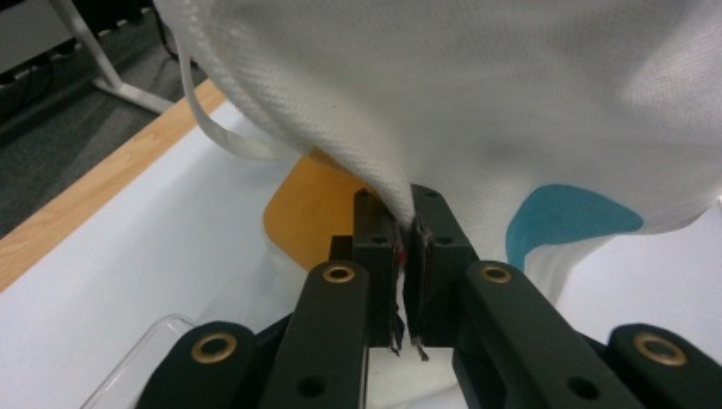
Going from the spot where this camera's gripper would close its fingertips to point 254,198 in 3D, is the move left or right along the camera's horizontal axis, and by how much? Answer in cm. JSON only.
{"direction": "left", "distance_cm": 10.3}

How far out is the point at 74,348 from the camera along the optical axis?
249 mm

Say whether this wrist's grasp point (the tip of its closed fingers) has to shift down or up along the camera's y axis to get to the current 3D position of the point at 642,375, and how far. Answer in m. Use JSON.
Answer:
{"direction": "down", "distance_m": 0.017}

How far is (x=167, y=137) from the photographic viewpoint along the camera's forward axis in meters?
0.413

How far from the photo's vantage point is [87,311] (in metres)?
0.265

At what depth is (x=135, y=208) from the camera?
32.4 centimetres

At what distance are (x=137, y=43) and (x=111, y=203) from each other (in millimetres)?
1882

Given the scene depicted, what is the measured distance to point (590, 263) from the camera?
0.268 metres

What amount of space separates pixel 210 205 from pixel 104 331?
0.392 ft

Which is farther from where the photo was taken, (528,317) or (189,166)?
(189,166)

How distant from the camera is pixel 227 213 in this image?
315 mm

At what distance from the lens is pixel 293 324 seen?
60 mm

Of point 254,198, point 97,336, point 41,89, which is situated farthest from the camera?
point 41,89

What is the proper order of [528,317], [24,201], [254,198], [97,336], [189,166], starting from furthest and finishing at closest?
[24,201], [189,166], [254,198], [97,336], [528,317]

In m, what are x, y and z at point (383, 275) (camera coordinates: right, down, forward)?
(0.005, 0.015, 0.081)

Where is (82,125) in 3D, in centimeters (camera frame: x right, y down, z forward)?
(-107.6, -30.9, 141.6)

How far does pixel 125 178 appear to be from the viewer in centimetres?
37.7

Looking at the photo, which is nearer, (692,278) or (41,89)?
(692,278)

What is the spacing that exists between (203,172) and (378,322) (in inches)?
12.25

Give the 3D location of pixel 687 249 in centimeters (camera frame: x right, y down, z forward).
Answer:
(24.1, 3.3, 27.1)

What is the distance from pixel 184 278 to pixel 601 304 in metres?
0.298

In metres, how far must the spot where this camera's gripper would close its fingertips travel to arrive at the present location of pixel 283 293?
0.175

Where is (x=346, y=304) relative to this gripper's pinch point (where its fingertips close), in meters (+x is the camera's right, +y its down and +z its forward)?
(-0.012, 0.010, -0.048)

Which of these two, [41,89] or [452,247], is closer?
[452,247]

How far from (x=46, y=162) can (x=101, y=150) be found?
0.599 ft

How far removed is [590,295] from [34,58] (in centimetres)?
217.7

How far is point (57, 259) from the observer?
294 mm
